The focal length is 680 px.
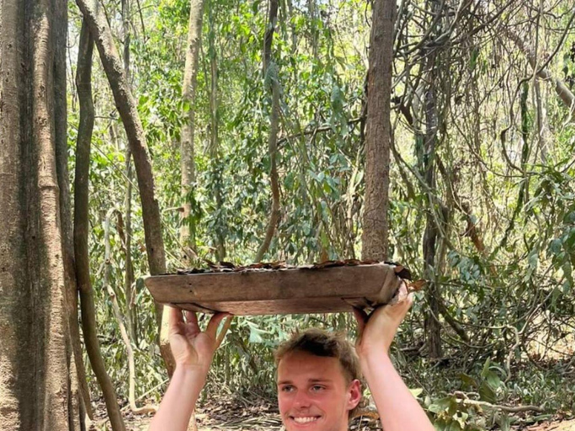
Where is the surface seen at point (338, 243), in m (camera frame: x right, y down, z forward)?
(0.29, 0.16, 3.78)

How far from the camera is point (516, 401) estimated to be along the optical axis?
15.0ft

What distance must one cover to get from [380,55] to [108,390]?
1712mm

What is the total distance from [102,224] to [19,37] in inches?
128

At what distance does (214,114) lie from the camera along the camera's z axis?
557cm

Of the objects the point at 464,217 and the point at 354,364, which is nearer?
the point at 354,364

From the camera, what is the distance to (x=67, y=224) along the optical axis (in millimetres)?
2151

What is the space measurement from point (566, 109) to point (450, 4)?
3.12 m

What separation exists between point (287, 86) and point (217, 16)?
3.15 ft

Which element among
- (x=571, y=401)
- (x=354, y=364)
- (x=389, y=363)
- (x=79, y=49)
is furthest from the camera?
(x=571, y=401)

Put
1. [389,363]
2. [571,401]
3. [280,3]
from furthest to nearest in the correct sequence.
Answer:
1. [571,401]
2. [280,3]
3. [389,363]

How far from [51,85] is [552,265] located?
116 inches

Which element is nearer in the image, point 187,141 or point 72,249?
point 72,249

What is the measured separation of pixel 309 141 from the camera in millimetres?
4343

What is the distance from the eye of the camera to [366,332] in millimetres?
1359

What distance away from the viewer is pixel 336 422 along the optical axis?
1.54m

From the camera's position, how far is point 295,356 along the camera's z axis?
62.7 inches

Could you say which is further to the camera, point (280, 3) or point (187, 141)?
point (187, 141)

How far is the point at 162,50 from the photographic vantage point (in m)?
7.91

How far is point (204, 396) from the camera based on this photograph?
5447 mm

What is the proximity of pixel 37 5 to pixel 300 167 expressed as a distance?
6.84ft

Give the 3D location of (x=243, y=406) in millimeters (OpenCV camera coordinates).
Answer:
(-342, 1489, 5292)

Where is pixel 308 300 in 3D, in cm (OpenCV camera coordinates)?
(4, 16, 129)
